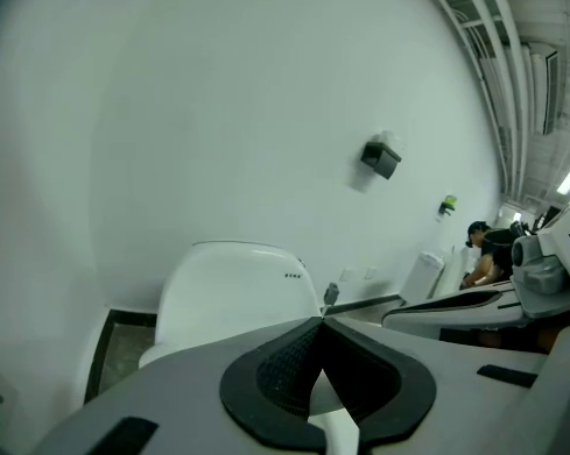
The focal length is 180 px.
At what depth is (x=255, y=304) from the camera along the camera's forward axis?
43.2 centimetres

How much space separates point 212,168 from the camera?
592mm

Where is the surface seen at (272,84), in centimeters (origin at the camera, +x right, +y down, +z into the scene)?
(-6.4, -50.8, 53.6)

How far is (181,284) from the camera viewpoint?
13.88 inches

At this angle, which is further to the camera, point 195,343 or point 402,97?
point 402,97

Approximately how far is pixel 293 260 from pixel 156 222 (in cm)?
51.0

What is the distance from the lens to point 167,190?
0.56 m

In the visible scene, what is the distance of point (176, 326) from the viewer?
327mm

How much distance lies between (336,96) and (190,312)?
2.907 feet

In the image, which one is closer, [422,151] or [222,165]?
[222,165]

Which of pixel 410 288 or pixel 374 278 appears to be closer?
pixel 410 288

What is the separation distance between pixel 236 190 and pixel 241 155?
0.419 feet

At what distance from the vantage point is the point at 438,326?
0.239 feet

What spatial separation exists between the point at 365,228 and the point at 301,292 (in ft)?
2.19

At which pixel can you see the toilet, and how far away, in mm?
(233,286), 411 mm

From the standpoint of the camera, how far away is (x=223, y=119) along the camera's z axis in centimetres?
53.9

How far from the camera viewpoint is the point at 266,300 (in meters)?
0.44

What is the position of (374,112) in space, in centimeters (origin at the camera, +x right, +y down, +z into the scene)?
(41.3, -57.2, 69.7)
